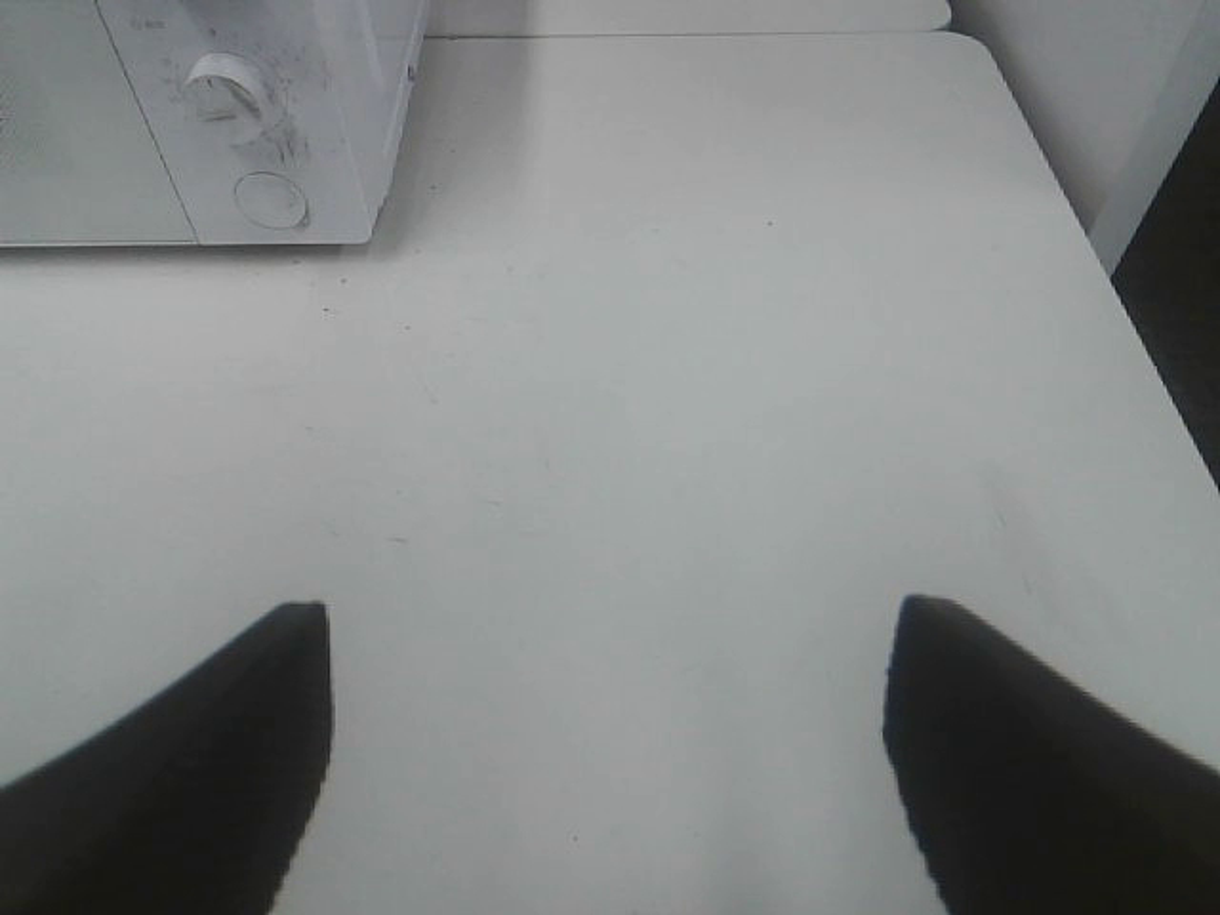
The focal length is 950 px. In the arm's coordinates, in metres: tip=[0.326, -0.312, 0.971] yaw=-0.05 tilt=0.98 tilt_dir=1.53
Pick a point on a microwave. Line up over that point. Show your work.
Microwave: pixel (166, 122)
Going straight down, the gripper lands: below the picture
Error right in the picture ≈ -0.206 m
Error up in the picture ≈ 0.338 m
Picture right, in the arm's axes = (cos(yaw), sin(yaw)) = (cos(-0.05), sin(-0.05)) = (0.999, -0.050)
Picture up, in the arm's axes = (-sin(yaw), cos(yaw)) = (0.050, 0.999)
Move = error right · picture right + error up · picture up = -0.206 · (0.999, -0.050) + 0.338 · (0.050, 0.999) = (-0.189, 0.348) m
Target = tip + move = (0.326, -0.312) + (-0.189, 0.348) = (0.137, 0.036) m
Distance to move = √((-0.189)² + 0.348²) = 0.396 m
Lined up to begin with (within 0.02 m)? 0.396 ≥ 0.02, so no
